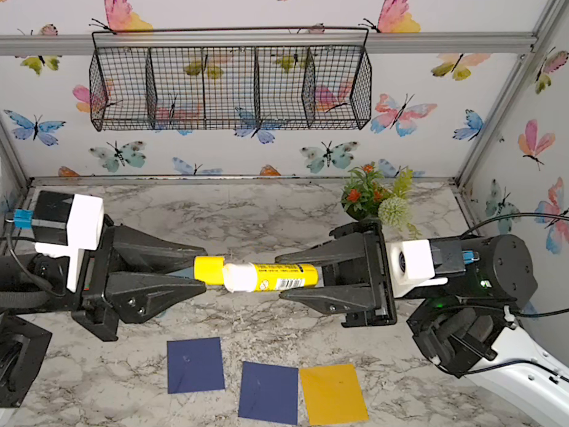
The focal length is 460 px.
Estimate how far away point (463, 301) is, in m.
0.454
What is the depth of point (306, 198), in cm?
122.0
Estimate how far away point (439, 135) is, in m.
1.167
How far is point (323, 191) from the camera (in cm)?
122.1
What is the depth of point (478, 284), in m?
0.415
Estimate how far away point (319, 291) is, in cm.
41.1
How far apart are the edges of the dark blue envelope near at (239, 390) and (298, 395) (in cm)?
11.4
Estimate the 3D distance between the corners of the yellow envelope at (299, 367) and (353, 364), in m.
0.107
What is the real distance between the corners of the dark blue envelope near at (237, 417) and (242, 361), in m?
0.107
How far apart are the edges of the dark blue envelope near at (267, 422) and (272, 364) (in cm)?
11.0
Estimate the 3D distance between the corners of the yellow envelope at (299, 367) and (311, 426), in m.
0.109
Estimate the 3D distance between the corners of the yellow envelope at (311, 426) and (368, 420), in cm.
10.8
